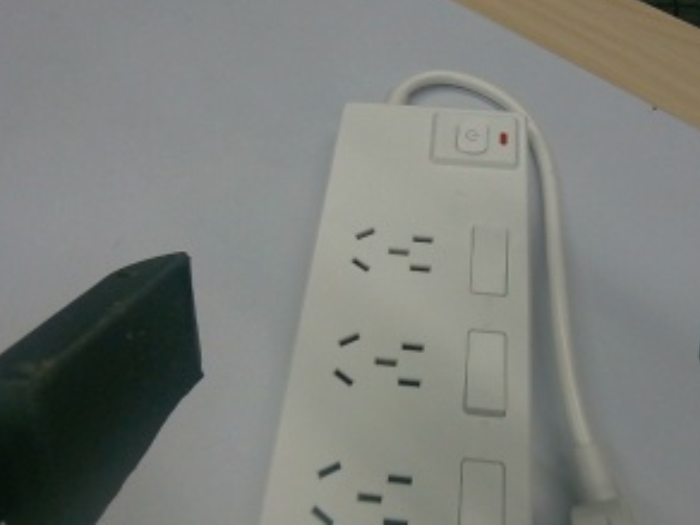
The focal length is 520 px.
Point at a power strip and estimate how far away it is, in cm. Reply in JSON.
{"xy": [401, 451], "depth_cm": 17.1}
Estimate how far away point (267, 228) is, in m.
0.24
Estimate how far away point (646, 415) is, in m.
0.20
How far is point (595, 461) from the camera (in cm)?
17.2
